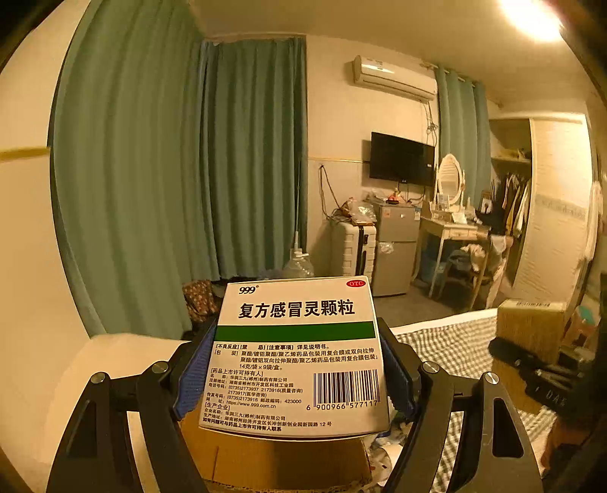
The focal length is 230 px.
Camera distance of the point at (352,242)?
=> 170 centimetres
The point at (367,248) vs the point at (244,271): is the first one farther from the camera?
=> no
Measure how far the point at (367,248) and the point at (237,264) are from each other.
=> 119 centimetres
what is distance of the point at (394,253) to the camera
=> 178 centimetres
